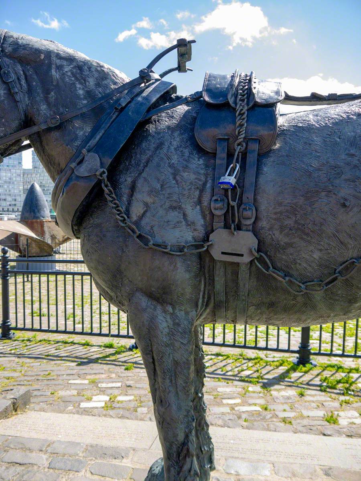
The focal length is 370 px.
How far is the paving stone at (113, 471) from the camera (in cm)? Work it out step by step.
Edges: (90, 466), (130, 475)
True size ≈ 32.1 cm
Size in the image = √((130 − 90)² + (475 − 466)²) = 41 px
Distance from the camera = focal length × true size ÷ size in the image = 370 × 32.1 ÷ 41 = 289.7 cm
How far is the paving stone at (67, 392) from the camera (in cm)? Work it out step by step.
Edges: (58, 393), (77, 393)
True size ≈ 24.2 cm
Size in the image = 77 − 58 = 19 px
Distance from the camera = focal length × true size ÷ size in the image = 370 × 24.2 ÷ 19 = 471.3 cm
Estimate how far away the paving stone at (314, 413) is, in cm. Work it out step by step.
Edges: (301, 413), (325, 413)
True size ≈ 27.1 cm
Size in the image = 325 − 301 = 24 px
Distance from the camera = focal length × true size ÷ size in the image = 370 × 27.1 ÷ 24 = 417.8 cm
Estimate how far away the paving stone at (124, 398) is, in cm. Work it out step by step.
Edges: (115, 398), (134, 398)
True size ≈ 22.2 cm
Size in the image = 134 − 115 = 19 px
Distance from the camera = focal length × true size ÷ size in the image = 370 × 22.2 ÷ 19 = 432.3 cm
